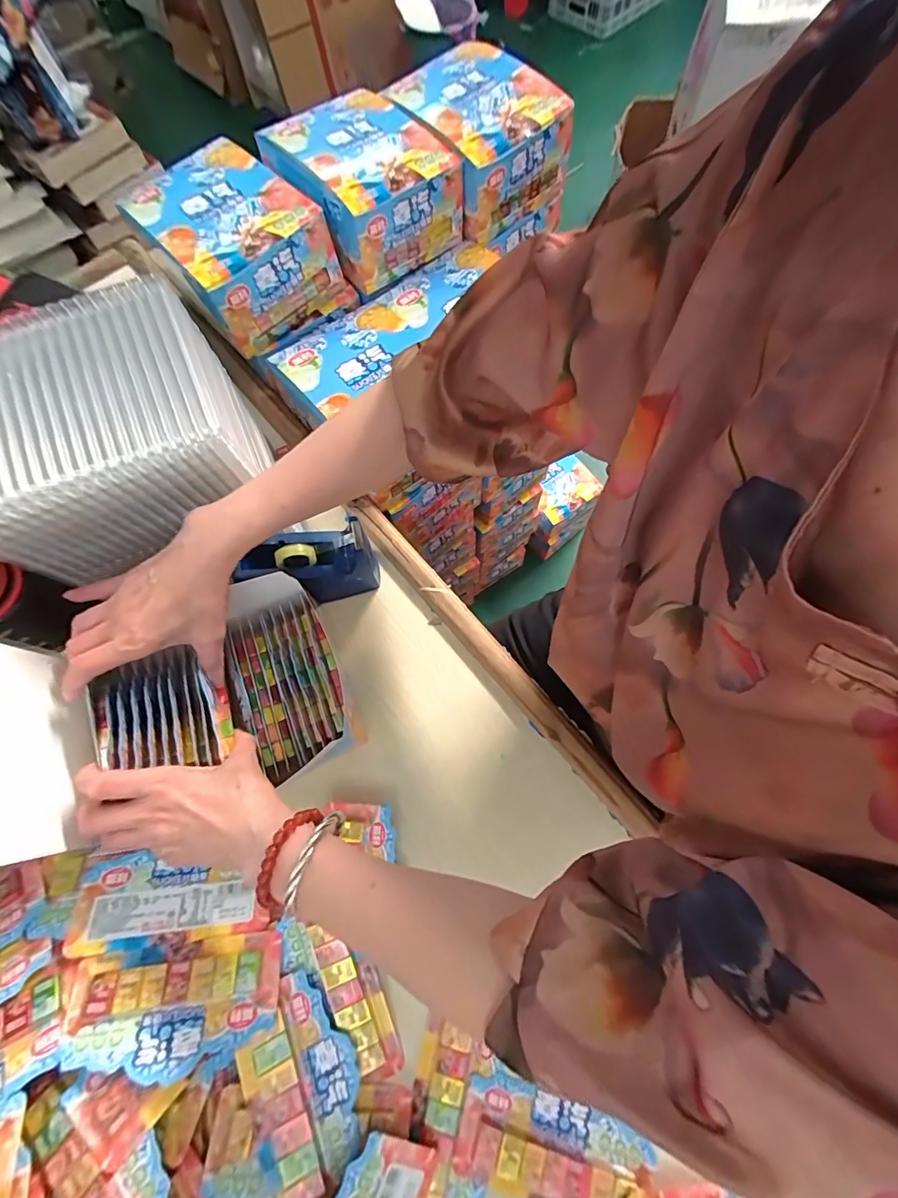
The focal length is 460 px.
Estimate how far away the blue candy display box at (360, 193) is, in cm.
55.8
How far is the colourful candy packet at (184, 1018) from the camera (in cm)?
34.8
